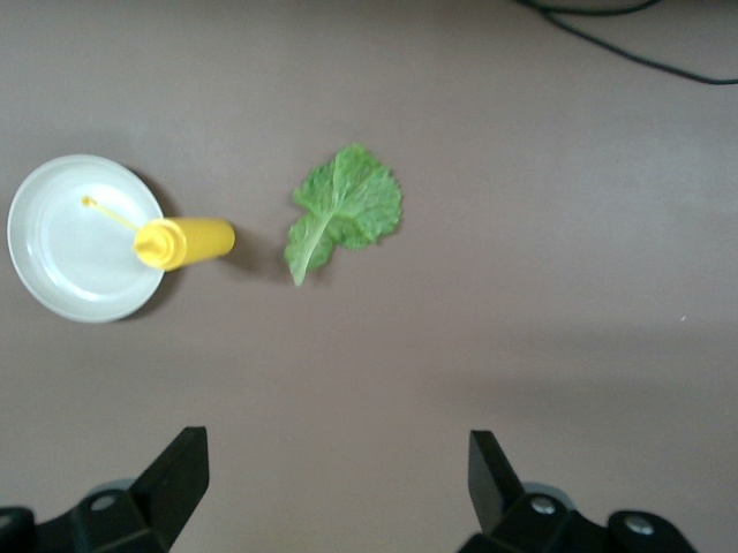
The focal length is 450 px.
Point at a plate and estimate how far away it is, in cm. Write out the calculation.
Position in the image: (73, 256)
Opposite edges: (83, 156), (86, 321)
Apparent span = √((86 − 83)² + (321 − 156)²) = 165 px
Real span ≈ 20.0 cm
Depth = focal length × real span ÷ apparent span = 450 × 20.0 ÷ 165 = 54.5 cm
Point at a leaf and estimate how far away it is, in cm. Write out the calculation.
Position in the image: (349, 196)
Opposite edges: (288, 235), (392, 177)
Apparent span = √((392 − 288)² + (235 − 177)²) = 119 px
Real span ≈ 14.0 cm
Depth = focal length × real span ÷ apparent span = 450 × 14.0 ÷ 119 = 52.9 cm
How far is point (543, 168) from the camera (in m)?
0.524
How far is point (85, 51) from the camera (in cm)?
53.0
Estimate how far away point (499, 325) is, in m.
0.550
